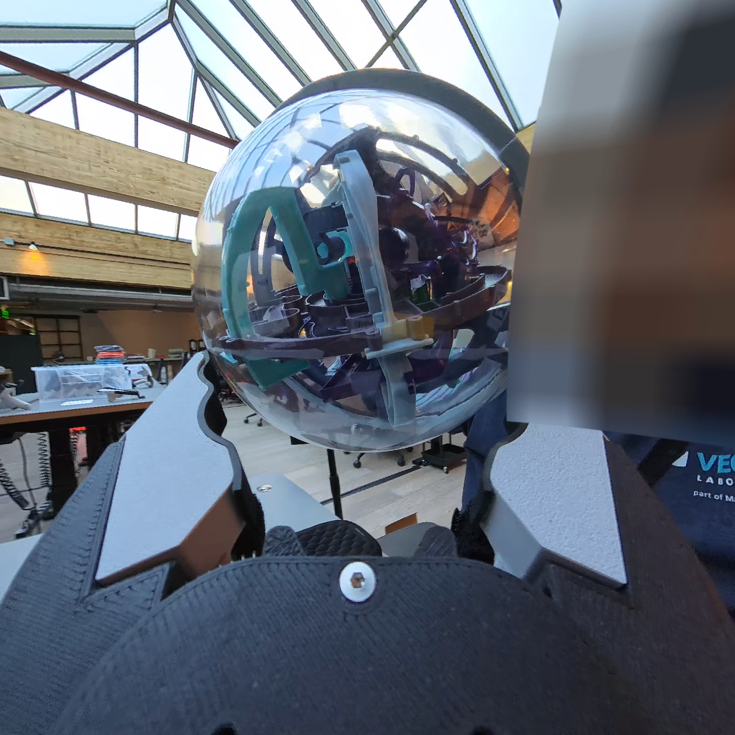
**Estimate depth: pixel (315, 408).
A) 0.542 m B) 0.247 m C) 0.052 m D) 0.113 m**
D

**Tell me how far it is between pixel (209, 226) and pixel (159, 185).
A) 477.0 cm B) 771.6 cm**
A

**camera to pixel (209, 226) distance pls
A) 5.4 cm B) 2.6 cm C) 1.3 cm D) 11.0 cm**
D

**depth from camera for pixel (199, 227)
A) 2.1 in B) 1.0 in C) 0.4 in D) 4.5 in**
D

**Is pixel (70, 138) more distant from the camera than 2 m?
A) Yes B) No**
A

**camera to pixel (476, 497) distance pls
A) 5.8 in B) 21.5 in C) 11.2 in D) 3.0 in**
D

